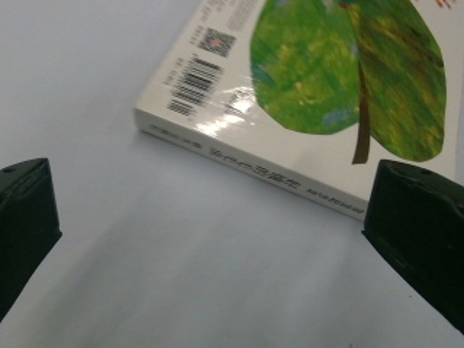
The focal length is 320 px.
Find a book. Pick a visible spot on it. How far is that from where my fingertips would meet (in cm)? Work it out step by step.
Where the fingertips would meet: at (219, 179), depth ≈ 11.2 cm
Book: at (303, 89), depth ≈ 13.9 cm
Ahead = object depth - fingertip depth = 13.9 - 11.2 = 2.7 cm
Right of the fingertips ≈ 4.0 cm
Down from the fingertips ≈ -4.0 cm
Straight-line distance = √(ahead² + right² + down²) = √(2.7² + 4.0² + (-4.0)²) = 6.3 cm
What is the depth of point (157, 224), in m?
0.130
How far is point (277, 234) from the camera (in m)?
0.129
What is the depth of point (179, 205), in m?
0.133
